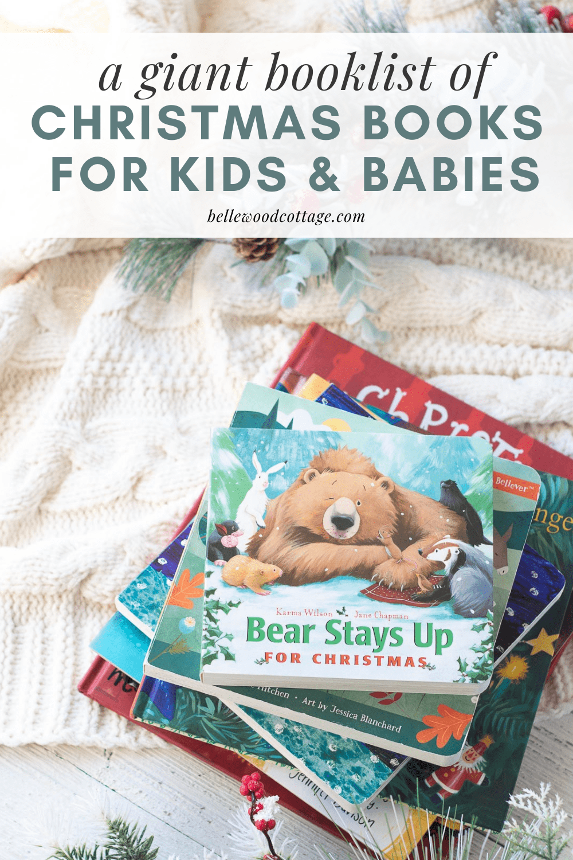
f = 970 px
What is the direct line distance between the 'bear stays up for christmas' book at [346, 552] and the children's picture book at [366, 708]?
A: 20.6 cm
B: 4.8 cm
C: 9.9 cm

C

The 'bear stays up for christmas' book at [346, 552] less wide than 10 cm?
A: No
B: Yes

A

